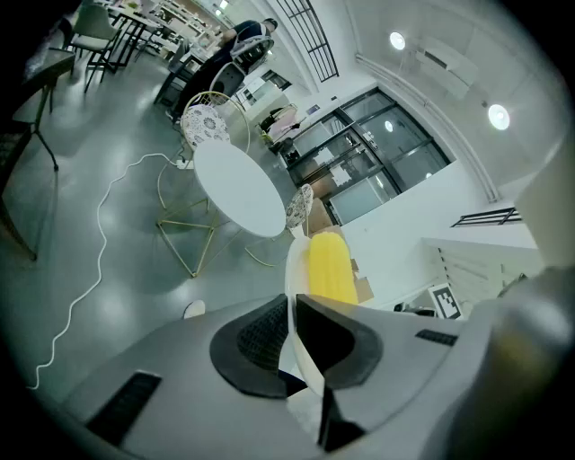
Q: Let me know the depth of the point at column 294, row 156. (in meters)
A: approximately 4.32 metres
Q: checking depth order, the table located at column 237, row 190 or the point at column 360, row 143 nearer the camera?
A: the table located at column 237, row 190
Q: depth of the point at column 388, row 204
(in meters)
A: approximately 2.96 metres
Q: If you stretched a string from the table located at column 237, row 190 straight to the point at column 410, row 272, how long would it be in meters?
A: approximately 3.77 metres
